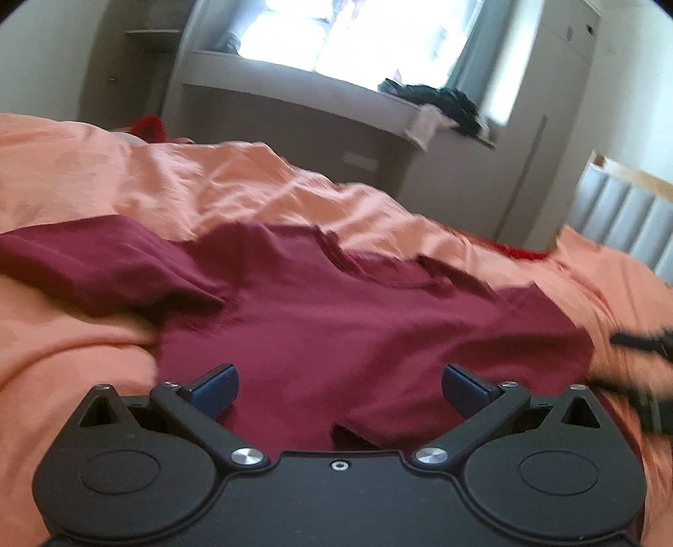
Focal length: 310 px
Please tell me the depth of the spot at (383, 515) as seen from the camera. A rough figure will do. 0.05 m
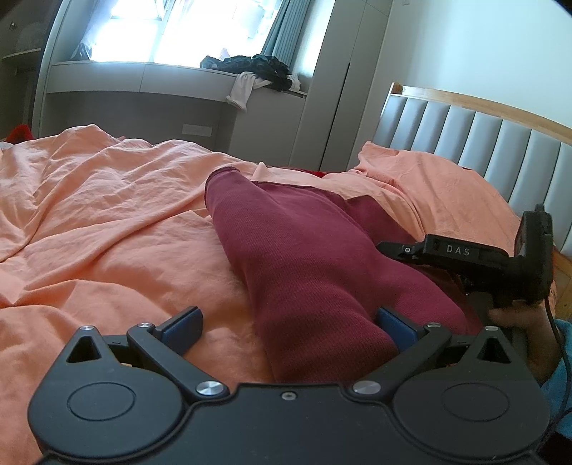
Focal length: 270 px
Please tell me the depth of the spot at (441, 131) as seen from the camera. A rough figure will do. 1.10 m
